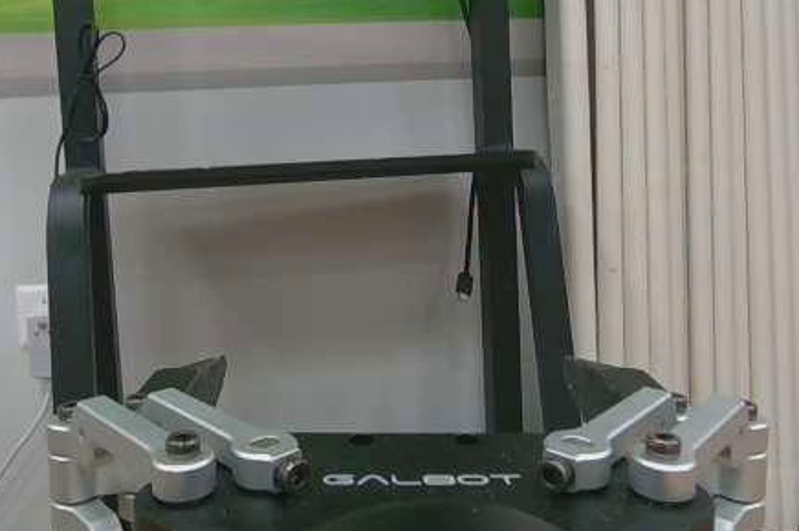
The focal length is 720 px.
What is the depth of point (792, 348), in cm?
100.9
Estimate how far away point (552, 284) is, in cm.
82.6
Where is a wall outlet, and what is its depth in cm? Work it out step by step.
Position in the image: (30, 293)
Edge pixels: (30, 287), (36, 376)
Span in pixels = sqrt((36 - 30)^2 + (376 - 287)^2) = 89 px
Actual span: about 12.2 cm
Depth = focal length * actual span / span in pixels = 720 * 12.2 / 89 = 98.7 cm
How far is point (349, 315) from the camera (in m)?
1.051
